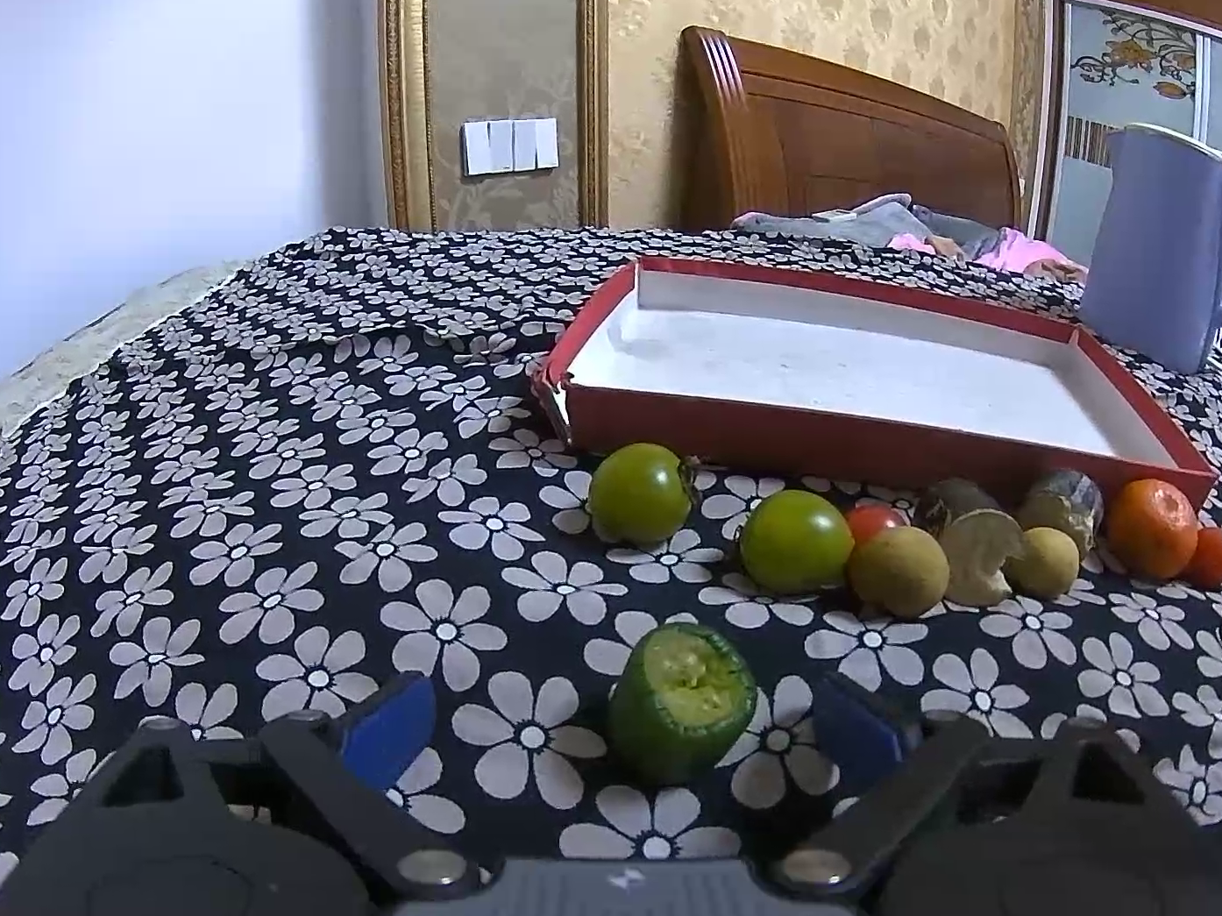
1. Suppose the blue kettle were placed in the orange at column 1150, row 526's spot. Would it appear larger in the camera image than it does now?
yes
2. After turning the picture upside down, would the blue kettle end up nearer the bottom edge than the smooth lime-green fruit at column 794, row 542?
yes
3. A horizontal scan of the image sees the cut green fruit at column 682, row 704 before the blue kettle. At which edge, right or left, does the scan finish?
right
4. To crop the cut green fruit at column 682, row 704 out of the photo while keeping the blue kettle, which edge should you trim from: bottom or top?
bottom
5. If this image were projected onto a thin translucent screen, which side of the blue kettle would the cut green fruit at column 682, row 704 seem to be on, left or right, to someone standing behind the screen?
right
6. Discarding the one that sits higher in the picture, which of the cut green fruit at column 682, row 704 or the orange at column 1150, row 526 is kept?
the cut green fruit
